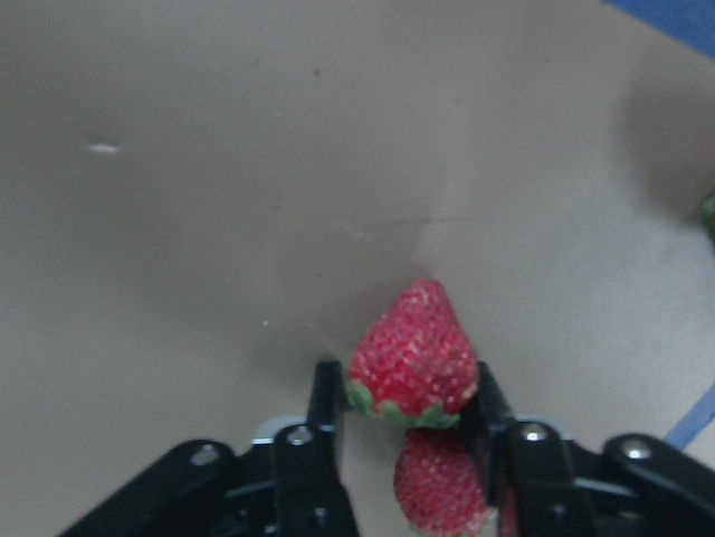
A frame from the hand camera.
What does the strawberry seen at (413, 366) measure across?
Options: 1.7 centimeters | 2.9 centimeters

2.9 centimeters

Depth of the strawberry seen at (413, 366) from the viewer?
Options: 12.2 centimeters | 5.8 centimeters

12.2 centimeters

